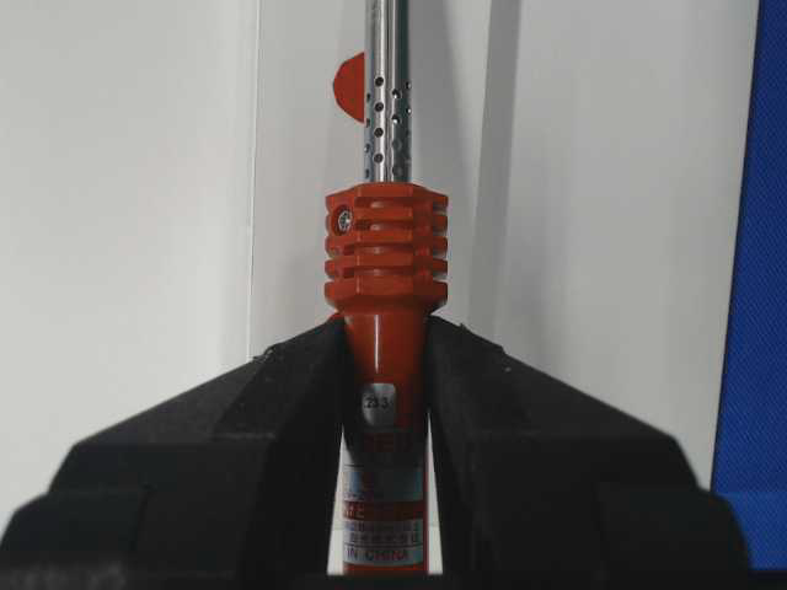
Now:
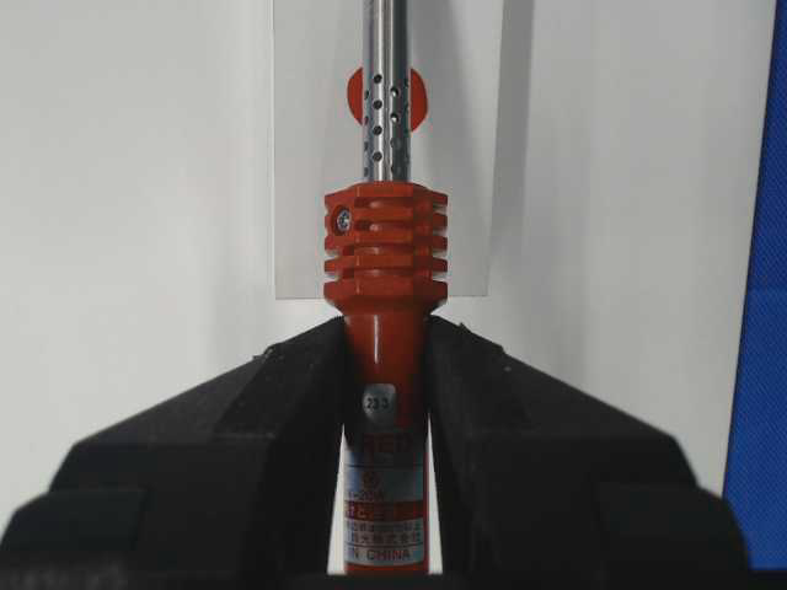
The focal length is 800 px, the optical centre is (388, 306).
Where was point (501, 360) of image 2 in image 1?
on the gripper
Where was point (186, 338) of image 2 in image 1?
hidden
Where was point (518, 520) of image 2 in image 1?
on the gripper
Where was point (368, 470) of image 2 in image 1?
moved
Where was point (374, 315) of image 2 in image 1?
moved
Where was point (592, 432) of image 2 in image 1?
on the gripper
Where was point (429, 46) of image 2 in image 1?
hidden
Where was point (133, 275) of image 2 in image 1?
hidden
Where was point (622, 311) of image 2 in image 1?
hidden
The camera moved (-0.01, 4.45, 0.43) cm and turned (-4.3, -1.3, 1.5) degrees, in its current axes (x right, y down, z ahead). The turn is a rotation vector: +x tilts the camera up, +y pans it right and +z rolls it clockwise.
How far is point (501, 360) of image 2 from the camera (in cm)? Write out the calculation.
In image 1: it moves with the camera, so can't triangulate
Estimated depth ≈ 11.7 cm
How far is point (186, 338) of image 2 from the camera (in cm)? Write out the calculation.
In image 1: hidden, so can't triangulate
Estimated depth ≈ 21.7 cm
